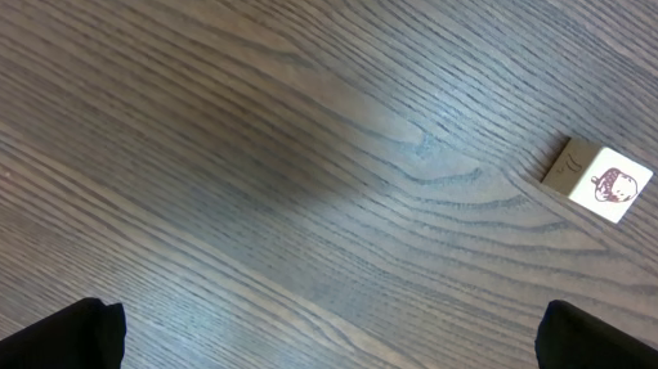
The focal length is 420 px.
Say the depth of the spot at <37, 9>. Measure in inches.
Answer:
8.4 inches
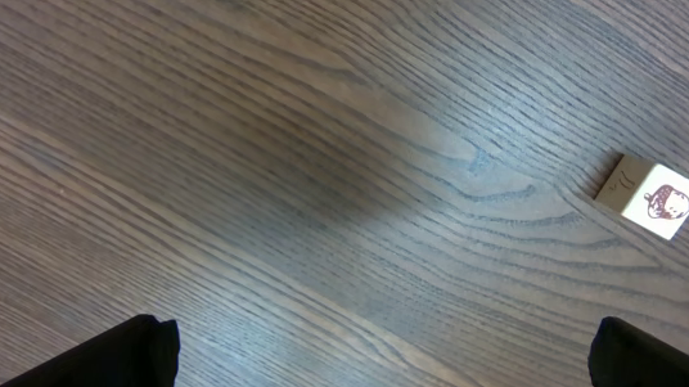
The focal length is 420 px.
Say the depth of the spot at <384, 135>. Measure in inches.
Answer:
9.1 inches
